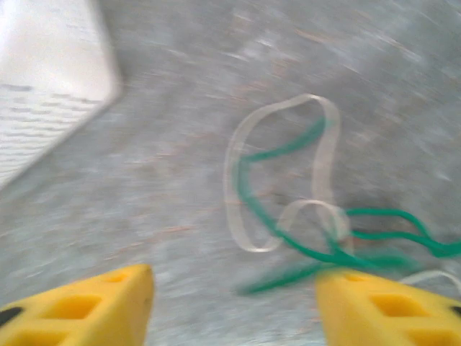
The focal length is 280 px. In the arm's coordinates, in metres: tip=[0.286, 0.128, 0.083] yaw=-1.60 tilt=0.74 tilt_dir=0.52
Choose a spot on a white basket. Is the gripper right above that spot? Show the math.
White basket: at (60, 78)
Where the gripper would land: (291, 251)
Offset right in the picture ≈ -0.128 m
Offset up in the picture ≈ 0.105 m
Picture right, in the arm's axes = (cos(yaw), sin(yaw)) = (cos(-1.60), sin(-1.60)) = (-0.029, -1.000)
Picture up, in the arm's axes = (-sin(yaw), cos(yaw)) = (1.000, -0.029)
Move = offset right × picture right + offset up × picture up = -0.128 × (-0.029, -1.000) + 0.105 × (1.000, -0.029) = (0.109, 0.125) m
Target = tip + move = (0.286, 0.128) + (0.109, 0.125) = (0.395, 0.253) m
Length of the move = √(0.109² + 0.125²) = 0.166 m
Lined up (within 0.02 m)? 0.166 ≥ 0.02, so no
